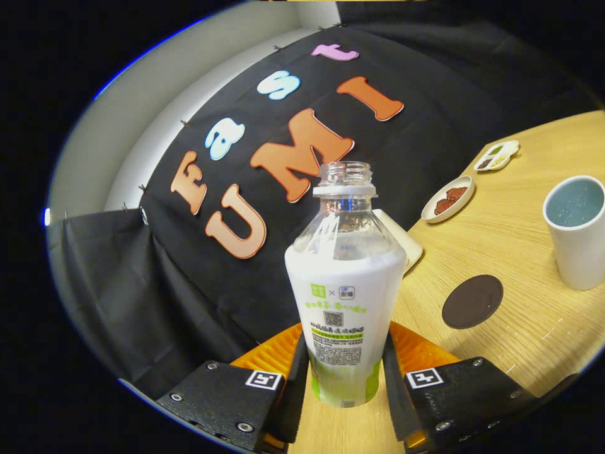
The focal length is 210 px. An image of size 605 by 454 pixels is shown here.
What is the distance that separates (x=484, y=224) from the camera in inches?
10.89

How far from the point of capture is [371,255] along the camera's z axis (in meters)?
0.079

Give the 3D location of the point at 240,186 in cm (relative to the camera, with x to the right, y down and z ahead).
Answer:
(-25.7, -18.4, 80.3)

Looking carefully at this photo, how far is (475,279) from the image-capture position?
0.204 metres

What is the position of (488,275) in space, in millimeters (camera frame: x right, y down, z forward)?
(245, 75, 187)

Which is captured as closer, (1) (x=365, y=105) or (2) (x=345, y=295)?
(2) (x=345, y=295)

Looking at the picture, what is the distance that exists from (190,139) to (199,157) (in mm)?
199

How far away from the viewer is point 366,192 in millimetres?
89

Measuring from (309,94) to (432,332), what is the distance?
0.959 metres

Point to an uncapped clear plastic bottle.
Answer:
(345, 296)

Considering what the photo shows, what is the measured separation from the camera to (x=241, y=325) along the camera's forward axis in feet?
2.877

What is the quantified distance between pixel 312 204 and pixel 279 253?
9.58 inches

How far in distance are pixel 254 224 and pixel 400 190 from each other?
1.823 ft

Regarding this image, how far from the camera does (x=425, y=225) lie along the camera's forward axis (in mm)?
484

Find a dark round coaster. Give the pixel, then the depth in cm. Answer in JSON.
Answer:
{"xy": [471, 301], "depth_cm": 18.2}

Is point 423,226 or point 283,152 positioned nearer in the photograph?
point 423,226

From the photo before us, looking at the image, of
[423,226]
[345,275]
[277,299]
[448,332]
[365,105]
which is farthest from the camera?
[277,299]

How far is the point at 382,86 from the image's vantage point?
0.615m

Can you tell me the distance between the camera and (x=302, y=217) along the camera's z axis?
73.3cm

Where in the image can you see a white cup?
[583, 231]
